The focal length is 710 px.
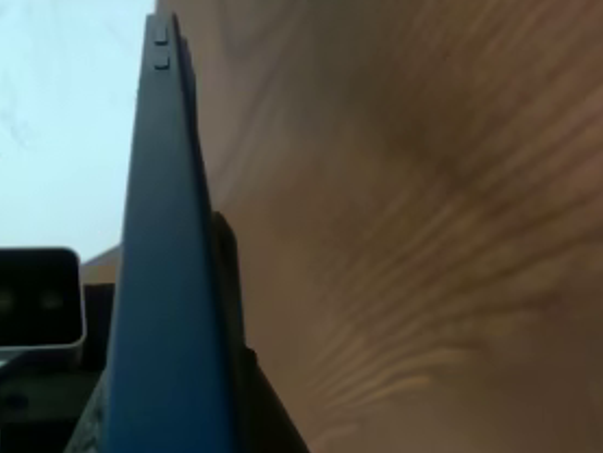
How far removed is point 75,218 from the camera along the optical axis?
2.594ft

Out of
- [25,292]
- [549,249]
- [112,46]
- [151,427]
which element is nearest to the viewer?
[151,427]

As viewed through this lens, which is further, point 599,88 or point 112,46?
point 112,46

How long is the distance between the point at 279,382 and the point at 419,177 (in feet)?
1.285

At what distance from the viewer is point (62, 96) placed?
580 mm

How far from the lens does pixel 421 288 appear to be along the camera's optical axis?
45.0 cm

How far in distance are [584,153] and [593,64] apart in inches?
1.57

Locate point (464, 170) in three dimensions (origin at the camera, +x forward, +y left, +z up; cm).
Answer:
(36.9, -7.8, 2.8)

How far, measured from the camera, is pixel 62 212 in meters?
0.761

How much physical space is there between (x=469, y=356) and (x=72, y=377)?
0.919 ft

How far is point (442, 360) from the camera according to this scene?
18.52 inches

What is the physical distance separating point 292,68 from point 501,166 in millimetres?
152

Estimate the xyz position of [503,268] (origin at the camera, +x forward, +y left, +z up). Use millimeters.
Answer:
(382, -98, -20)

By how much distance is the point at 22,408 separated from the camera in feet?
0.672

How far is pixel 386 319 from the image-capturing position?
502 mm

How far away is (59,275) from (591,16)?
21.6cm

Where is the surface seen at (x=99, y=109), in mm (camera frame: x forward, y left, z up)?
(630, 187, 108)

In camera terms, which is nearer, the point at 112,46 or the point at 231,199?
the point at 112,46

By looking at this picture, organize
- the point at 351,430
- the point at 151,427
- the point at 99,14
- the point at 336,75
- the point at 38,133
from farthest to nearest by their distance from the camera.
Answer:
the point at 351,430 → the point at 38,133 → the point at 99,14 → the point at 336,75 → the point at 151,427

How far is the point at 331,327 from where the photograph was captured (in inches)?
22.75

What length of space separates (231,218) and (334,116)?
0.738 ft

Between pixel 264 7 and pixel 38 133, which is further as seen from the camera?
pixel 38 133

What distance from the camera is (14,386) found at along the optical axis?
0.695 feet
